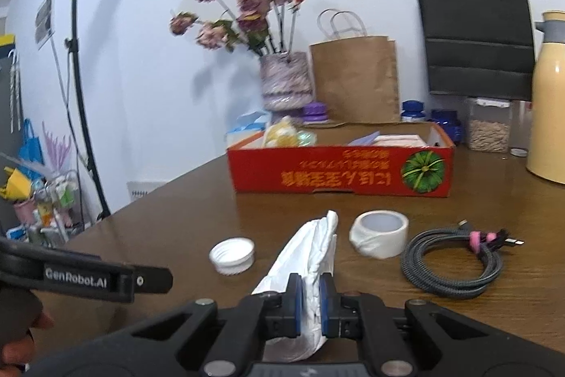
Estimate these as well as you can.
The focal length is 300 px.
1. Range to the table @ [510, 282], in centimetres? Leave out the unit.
21.0
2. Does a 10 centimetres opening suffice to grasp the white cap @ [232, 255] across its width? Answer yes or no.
Yes.
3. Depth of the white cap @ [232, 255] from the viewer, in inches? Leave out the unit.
10.4
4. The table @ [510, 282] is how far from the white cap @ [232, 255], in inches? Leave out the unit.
9.8
